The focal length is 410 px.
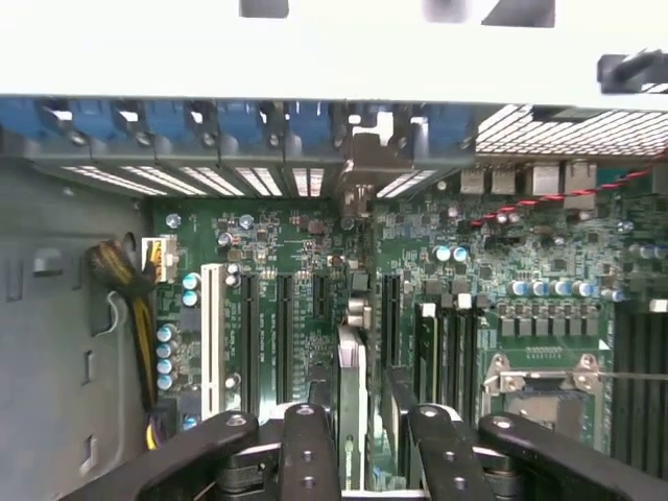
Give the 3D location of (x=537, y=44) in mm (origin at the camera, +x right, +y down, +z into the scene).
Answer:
(46, -48, 92)

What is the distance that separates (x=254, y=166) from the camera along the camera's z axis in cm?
14.2

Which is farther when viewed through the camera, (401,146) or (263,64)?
(401,146)

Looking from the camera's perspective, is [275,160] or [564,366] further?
[564,366]

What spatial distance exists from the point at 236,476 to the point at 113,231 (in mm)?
152

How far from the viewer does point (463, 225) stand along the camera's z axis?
0.775 ft

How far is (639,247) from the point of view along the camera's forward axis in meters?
0.248

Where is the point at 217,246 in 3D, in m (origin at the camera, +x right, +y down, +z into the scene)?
(-0.066, -0.005, 0.236)

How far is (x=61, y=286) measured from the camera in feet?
0.522

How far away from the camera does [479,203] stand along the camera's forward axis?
0.242 m

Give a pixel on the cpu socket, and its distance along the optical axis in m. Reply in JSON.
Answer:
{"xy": [543, 381], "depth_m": 0.245}

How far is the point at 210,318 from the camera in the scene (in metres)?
0.226

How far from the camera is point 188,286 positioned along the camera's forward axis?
23.0cm

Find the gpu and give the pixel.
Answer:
[354,408]

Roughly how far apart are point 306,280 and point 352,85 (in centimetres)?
15.9

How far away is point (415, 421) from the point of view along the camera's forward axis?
0.101 metres

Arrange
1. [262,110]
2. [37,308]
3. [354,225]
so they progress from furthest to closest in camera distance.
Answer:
[354,225] > [37,308] > [262,110]

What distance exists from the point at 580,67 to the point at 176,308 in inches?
8.56

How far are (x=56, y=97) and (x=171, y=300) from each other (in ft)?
0.531
